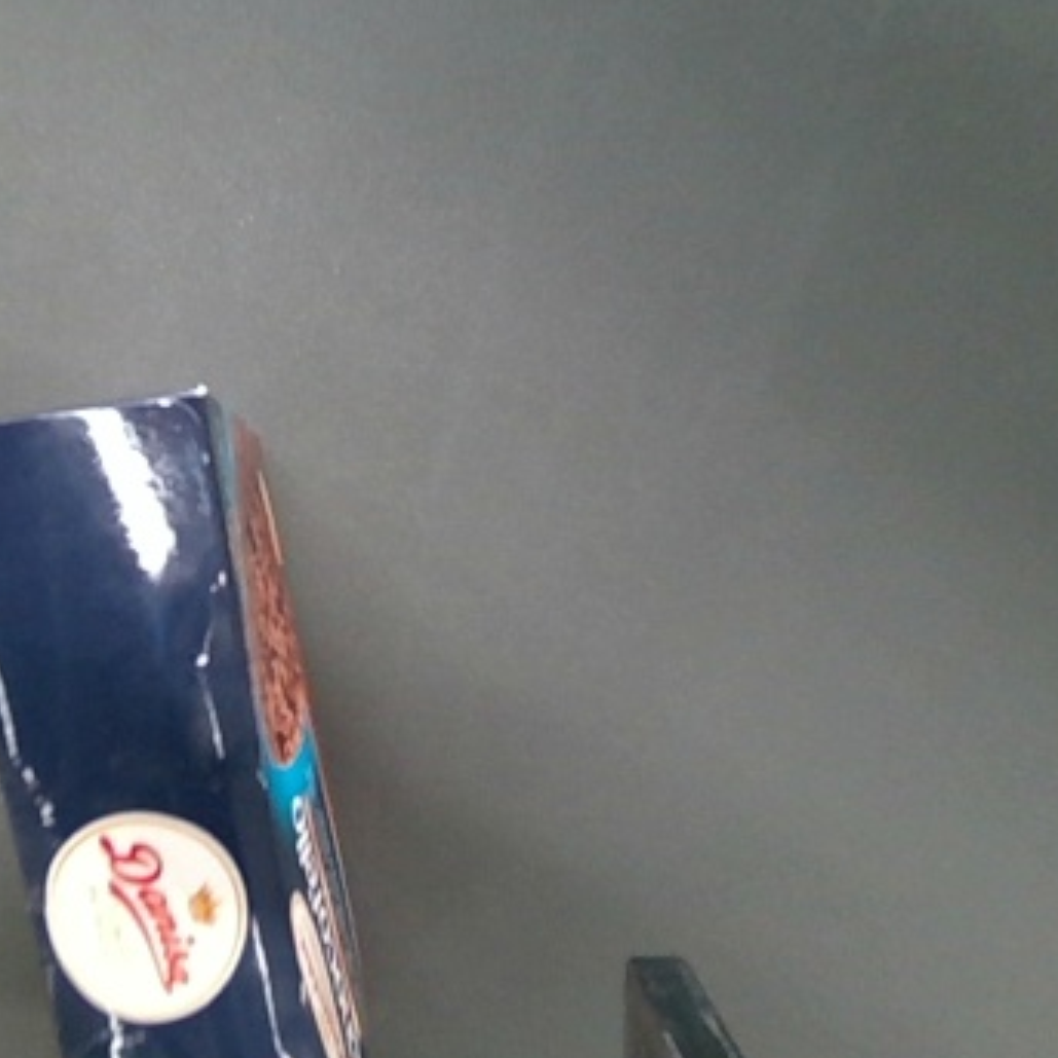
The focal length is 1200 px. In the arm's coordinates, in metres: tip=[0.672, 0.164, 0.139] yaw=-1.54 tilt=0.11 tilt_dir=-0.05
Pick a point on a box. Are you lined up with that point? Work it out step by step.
Box: pixel (168, 809)
Spot straight below the gripper: (270, 929)
Offset right in the image ≈ -0.014 m
Offset up in the image ≈ 0.017 m
Image right, in the arm's axes = (cos(yaw), sin(yaw)) = (cos(-1.54), sin(-1.54)) = (0.031, -1.000)
Image up, in the arm's axes = (-sin(yaw), cos(yaw)) = (1.000, 0.031)
Move = offset right · image right + offset up · image up = -0.014 · (0.031, -1.000) + 0.017 · (1.000, 0.031) = (0.017, 0.015) m
Target = tip + move = (0.672, 0.164) + (0.017, 0.015) = (0.689, 0.179) m
Length of the move = √(0.017² + 0.015²) = 0.023 m
Lined up (within 0.02 m)? 0.023 ≥ 0.02, so no
